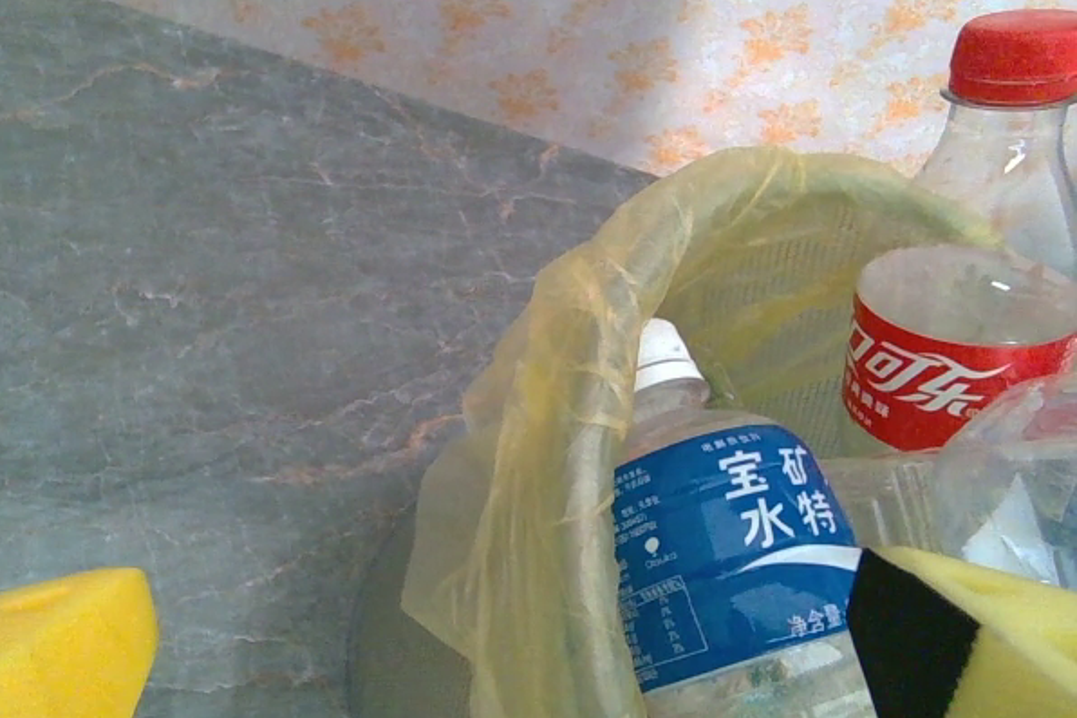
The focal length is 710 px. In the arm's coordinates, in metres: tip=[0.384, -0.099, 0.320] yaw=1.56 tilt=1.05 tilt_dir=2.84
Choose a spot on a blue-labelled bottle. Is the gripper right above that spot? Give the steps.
Blue-labelled bottle: at (734, 556)
Where the gripper would land: (220, 690)
Error right in the picture ≈ 0.069 m
Error up in the picture ≈ 0.016 m
Picture right, in the arm's axes = (cos(yaw), sin(yaw)) = (cos(1.56), sin(1.56)) = (0.011, 1.000)
Picture up, in the arm's axes = (-sin(yaw), cos(yaw)) = (-1.000, 0.011)
Move = error right * picture right + error up * picture up = 0.069 * (0.011, 1.000) + 0.016 * (-1.000, 0.011) = (-0.015, 0.069) m
Goal = tip + move = (0.384, -0.099) + (-0.015, 0.069) = (0.369, -0.030) m
Length of the move = sqrt((-0.015)^2 + 0.069^2) = 0.071 m
Lined up (within 0.02 m)? 0.071 >= 0.02, so no
